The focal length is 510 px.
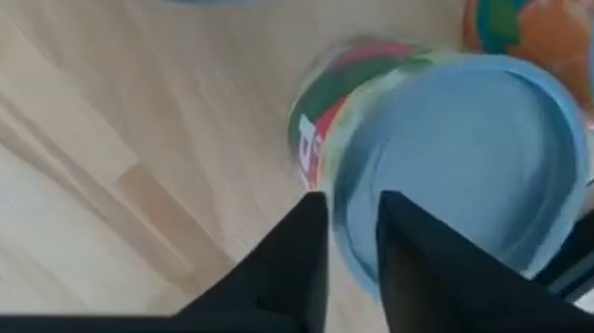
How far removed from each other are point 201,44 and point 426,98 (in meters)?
0.096

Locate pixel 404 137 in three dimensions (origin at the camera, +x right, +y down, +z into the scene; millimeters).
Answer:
(26, -7, 122)

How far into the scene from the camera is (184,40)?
0.599 feet

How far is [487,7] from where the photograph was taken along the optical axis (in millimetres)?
181

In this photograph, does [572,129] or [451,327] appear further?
[572,129]

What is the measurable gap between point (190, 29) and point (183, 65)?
0.044ft

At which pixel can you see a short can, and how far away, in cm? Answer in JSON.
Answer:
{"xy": [470, 157], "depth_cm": 12.9}

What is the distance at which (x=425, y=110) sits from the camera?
0.121 m

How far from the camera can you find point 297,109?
0.189 meters

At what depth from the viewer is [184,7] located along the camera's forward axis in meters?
0.178

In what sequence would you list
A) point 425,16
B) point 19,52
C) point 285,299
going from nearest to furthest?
point 285,299 → point 19,52 → point 425,16

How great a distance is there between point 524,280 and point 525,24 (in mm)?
117

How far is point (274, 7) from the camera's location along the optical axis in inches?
7.26

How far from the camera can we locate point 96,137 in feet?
0.618

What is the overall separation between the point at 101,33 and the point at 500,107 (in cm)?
13.4

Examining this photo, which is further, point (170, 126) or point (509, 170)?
point (170, 126)

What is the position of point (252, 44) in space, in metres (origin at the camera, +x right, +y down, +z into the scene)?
(-0.017, -0.045, 0.187)

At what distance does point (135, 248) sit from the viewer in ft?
0.673
